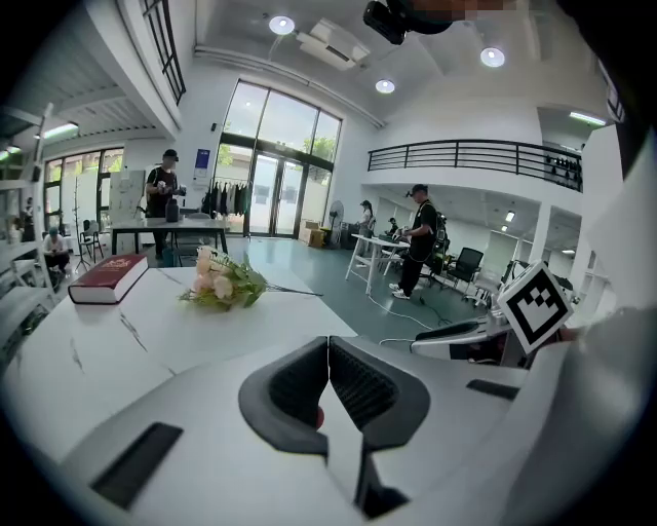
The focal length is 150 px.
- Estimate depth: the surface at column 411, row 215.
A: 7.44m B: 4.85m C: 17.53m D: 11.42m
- A: 7.44m
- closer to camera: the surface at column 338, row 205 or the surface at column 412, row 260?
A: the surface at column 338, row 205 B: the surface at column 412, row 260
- B: the surface at column 412, row 260
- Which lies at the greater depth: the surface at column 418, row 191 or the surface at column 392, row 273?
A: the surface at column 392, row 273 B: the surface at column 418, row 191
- A: the surface at column 392, row 273
